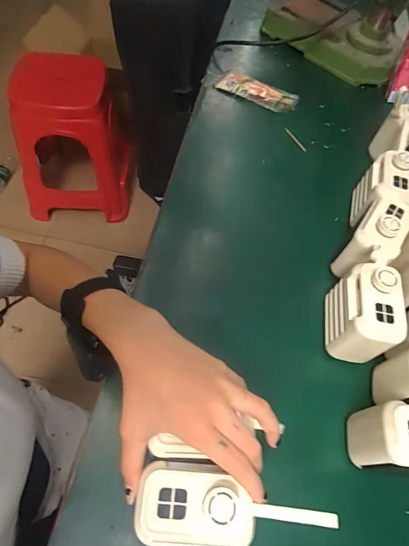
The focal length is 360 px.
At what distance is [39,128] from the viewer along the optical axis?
1.213 meters

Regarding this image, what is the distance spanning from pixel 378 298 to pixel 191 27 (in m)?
0.835

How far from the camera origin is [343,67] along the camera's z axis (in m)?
0.769

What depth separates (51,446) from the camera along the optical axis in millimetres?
491

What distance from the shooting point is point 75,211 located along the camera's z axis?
1522 millimetres

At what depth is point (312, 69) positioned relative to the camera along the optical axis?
2.570 ft

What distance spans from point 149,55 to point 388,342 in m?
1.030

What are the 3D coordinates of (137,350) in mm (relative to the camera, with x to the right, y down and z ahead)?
(-53, 61, 280)

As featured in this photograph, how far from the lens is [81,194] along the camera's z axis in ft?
4.732

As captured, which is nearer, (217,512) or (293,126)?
(217,512)

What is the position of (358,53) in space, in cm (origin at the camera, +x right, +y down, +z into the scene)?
(31.4, -44.7, 75.0)

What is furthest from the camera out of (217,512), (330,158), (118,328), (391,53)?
(391,53)

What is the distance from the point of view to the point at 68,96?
1186 mm

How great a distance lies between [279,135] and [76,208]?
1.107 m

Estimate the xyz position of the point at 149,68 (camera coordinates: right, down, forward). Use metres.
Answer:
(-0.168, -0.620, 1.111)

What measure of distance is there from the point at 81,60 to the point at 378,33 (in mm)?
923

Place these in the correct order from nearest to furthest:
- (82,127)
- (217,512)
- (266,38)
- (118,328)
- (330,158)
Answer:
(217,512) → (118,328) → (330,158) → (266,38) → (82,127)

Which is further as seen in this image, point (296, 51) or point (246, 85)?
point (296, 51)

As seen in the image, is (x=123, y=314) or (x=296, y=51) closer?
(x=123, y=314)

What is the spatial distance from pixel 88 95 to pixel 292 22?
715 millimetres

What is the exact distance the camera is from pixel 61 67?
1.197m

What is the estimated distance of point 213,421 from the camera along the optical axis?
262 millimetres

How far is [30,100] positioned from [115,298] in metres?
1.071
